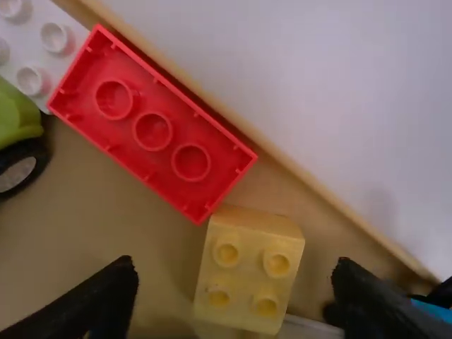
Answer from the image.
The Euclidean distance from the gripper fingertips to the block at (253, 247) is 1.2 centimetres.
